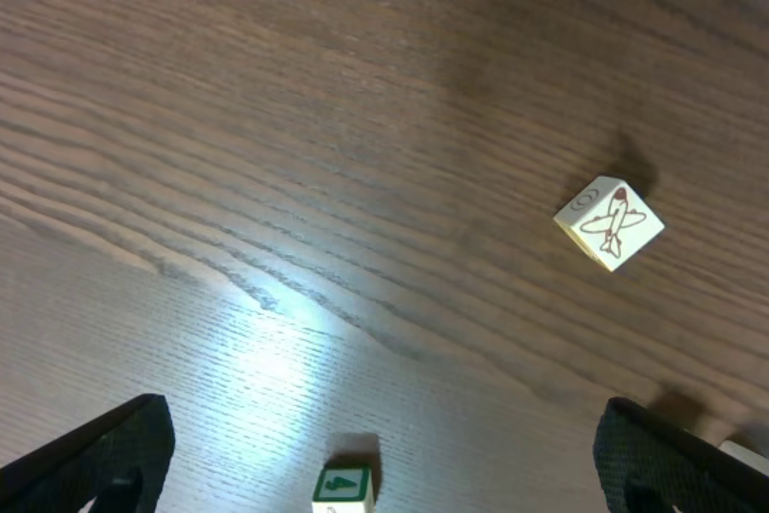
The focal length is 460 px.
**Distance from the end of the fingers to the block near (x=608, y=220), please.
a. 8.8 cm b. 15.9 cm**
b. 15.9 cm

